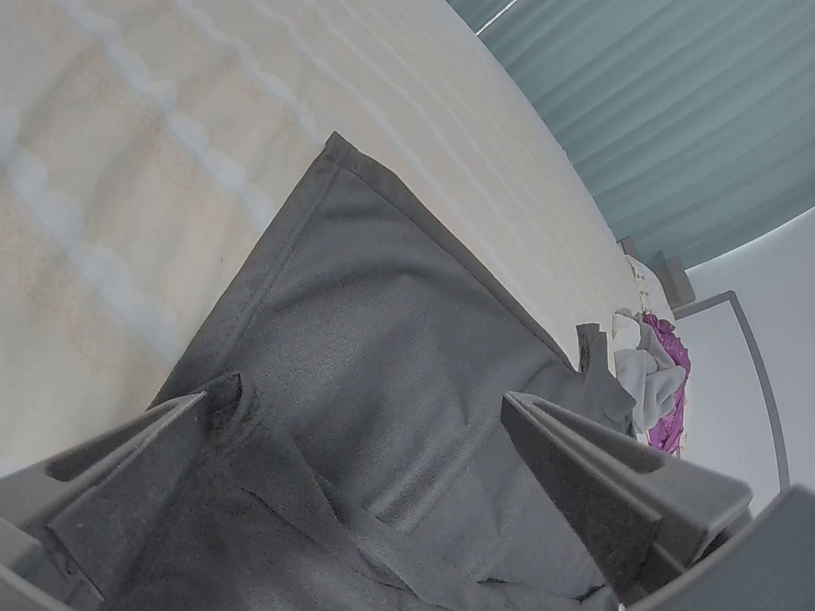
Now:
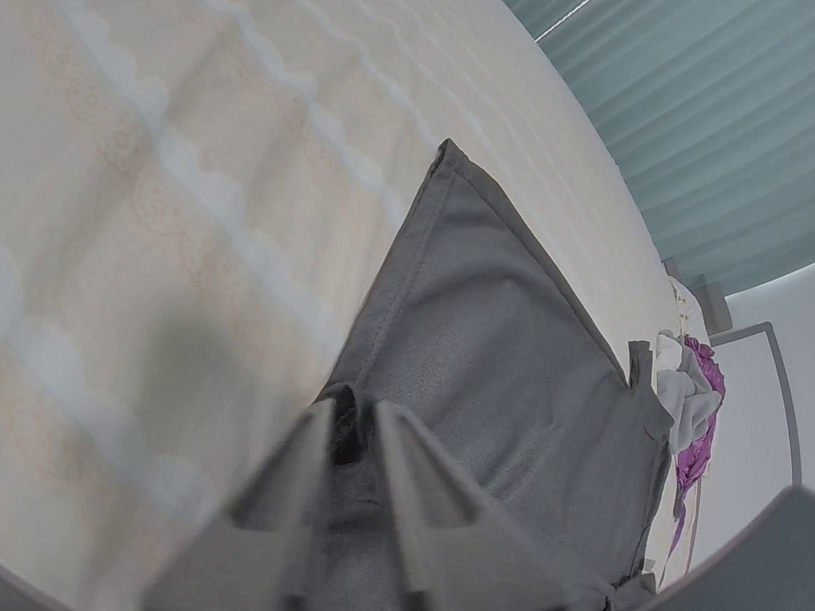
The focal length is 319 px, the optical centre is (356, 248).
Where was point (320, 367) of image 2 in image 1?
[155, 377]
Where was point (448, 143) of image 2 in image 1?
[334, 136]
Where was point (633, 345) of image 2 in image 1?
[581, 329]
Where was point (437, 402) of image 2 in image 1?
[311, 410]
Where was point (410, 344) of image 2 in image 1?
[268, 351]
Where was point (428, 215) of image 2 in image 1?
[300, 212]
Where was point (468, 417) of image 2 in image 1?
[348, 426]
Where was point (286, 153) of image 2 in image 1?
[135, 163]
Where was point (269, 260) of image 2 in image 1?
[106, 272]
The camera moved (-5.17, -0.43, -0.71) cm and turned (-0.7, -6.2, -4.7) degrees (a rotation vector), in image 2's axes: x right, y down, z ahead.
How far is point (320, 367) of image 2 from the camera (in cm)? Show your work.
Match in image 1: (155, 377)
Lens distortion: too large to triangulate
Depth ≈ 11.9 cm
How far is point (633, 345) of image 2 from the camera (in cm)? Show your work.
Match in image 1: (581, 329)
Lens distortion: too large to triangulate
Depth ≈ 35.7 cm
